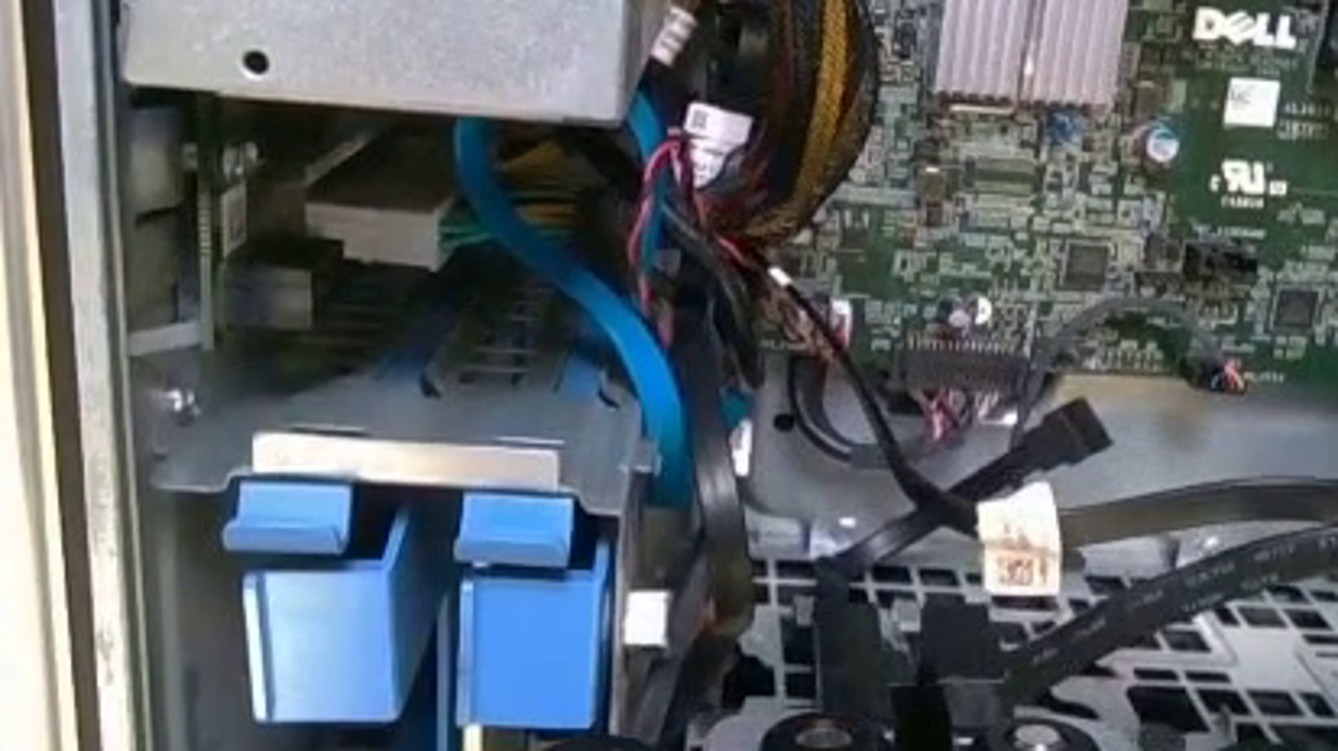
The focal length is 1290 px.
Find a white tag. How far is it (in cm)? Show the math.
Pixel: (1015, 522)
Opposite edges: (1020, 490), (1020, 597)
Size in pixels = 597 − 490 = 107 px
Real size ≈ 1.8 cm
Depth = focal length × real size / size in pixels = 1290 × 1.8 / 107 = 21.7 cm
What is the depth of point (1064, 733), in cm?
11.8
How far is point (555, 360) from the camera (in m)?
0.224
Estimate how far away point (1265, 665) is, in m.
0.321
